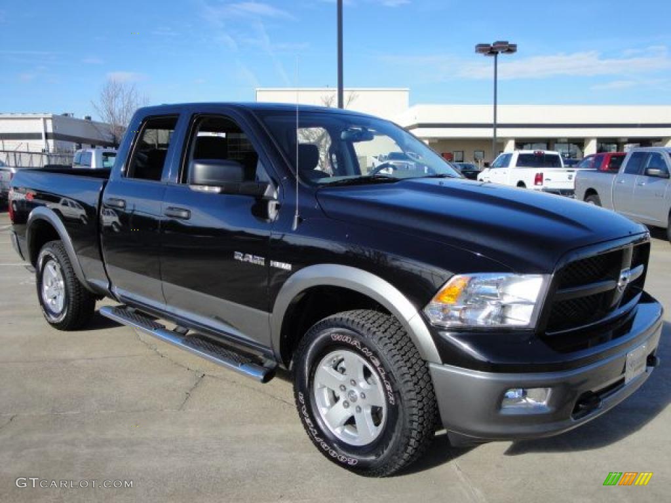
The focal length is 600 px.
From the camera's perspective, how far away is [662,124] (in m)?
49.0

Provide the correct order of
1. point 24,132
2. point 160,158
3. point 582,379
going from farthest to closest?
1. point 24,132
2. point 160,158
3. point 582,379

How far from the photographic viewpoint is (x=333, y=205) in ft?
10.6

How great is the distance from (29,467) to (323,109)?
2.94m

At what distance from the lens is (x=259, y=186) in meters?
3.46

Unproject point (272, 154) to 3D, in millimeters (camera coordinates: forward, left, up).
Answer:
(3582, 377, 577)

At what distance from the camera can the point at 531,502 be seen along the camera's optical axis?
2889mm

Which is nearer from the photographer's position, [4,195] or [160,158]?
[160,158]

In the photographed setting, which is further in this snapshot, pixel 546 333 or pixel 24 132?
pixel 24 132

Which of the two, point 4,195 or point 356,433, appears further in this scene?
point 4,195

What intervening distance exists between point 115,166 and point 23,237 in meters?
1.75

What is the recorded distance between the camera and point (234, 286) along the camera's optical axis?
144 inches

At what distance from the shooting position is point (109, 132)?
4859 centimetres

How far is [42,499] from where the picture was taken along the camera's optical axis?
294 cm

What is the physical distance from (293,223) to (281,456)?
1.31 metres

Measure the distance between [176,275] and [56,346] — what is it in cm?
194

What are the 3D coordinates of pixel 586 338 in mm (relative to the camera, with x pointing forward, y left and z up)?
(2830, -1182, -409)

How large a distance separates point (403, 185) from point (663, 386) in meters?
2.47

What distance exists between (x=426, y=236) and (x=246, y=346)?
4.95 ft

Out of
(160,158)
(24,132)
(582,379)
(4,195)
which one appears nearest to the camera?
(582,379)

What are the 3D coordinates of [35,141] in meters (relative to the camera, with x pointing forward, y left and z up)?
(53.22, 26.65, 9.79)

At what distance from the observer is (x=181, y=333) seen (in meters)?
4.52

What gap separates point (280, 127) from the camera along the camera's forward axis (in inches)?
150
